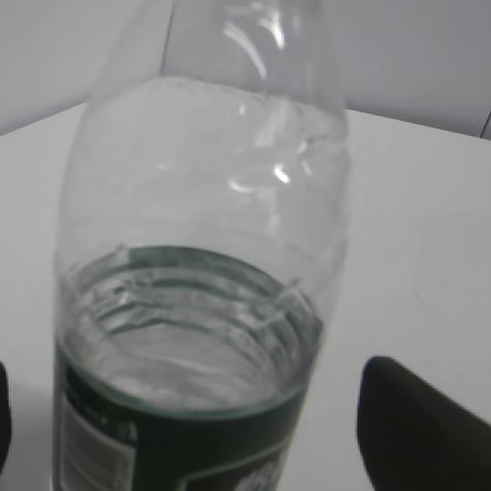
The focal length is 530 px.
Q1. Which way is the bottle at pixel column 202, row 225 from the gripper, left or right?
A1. right

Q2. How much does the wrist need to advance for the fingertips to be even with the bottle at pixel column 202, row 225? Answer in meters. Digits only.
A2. 0.222

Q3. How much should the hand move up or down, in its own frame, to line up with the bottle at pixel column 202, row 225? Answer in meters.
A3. 0.037 down

